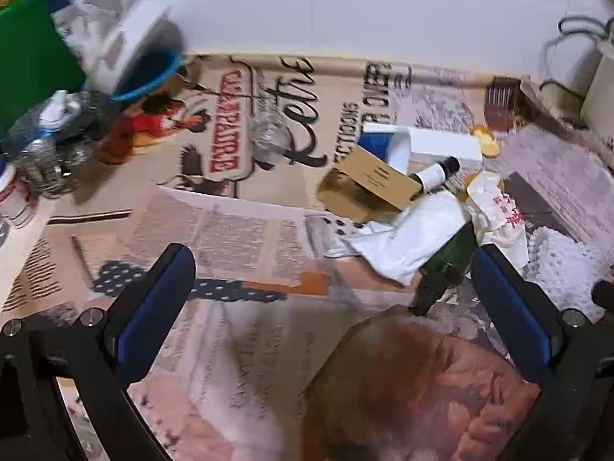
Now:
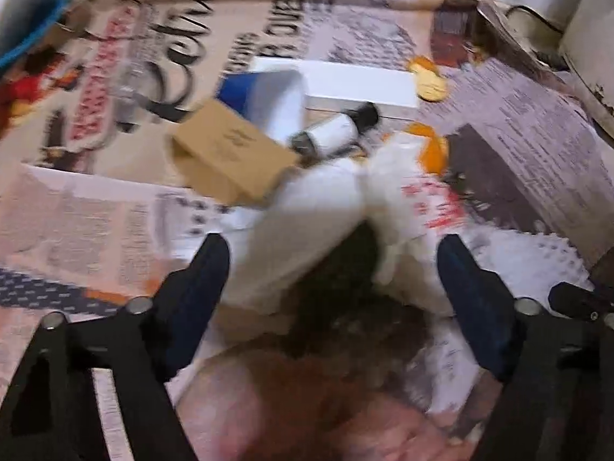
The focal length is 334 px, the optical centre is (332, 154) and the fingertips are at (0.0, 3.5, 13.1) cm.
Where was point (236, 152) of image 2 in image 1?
[382, 182]
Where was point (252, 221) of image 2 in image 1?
[383, 231]
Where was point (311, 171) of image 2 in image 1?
[422, 199]
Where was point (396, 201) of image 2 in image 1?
[490, 207]
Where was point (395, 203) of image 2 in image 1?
[489, 208]
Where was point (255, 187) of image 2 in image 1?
[400, 205]
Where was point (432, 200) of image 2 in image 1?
[507, 206]
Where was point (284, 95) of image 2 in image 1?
[396, 151]
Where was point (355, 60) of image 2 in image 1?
[434, 127]
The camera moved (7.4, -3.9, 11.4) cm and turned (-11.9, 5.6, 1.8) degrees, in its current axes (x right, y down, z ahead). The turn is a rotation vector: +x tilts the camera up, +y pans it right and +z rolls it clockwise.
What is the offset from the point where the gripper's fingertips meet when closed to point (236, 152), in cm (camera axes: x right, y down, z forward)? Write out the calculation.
Same point in image 1: (382, 182)
Lens distortion: small
Corrected for the turn = (382, 182) rotated by (11.9, -5.6, -1.8) degrees = (349, 111)
Disparity in x = 349 - 236 = 113 px
Pixels from centre = 349 - 332 = 17 px
Depth = (focal length * move right - pixels from centre * move ahead) / disparity = (334 * 7.4 - 17 * 11.4) / 113 = (2471.6 - 193.8) / 113 = 2277.8 / 113 = 20.2 cm
Right of the camera ~ -6.0 cm
Down from the camera ~ -0.1 cm
From the fingertips = (right, down, depth) - fingertips = (-6.0, -0.1, 20.2) - (0.0, 3.5, 13.1) = (-6.0, -3.6, 7.1) cm
Would the fingertips close on that exact spot? no
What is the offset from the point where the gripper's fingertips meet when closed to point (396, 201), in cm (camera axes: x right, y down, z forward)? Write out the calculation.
Same point in image 1: (490, 207)
Lens distortion: too large to triangulate
Estimated depth ~ 16.7 cm
Right of the camera = (x - centre x) * depth / focal length = (396 - 332) * 16.7 / 334 = 3.2 cm
Down from the camera = (y - centre y) * depth / focal length = (201 - 154) * 16.7 / 334 = 2.4 cm
From the fingertips = (right, down, depth) - fingertips = (3.2, 2.4, 16.7) - (0.0, 3.5, 13.1) = (3.2, -1.1, 3.6) cm
Would the fingertips close on that exact spot? no
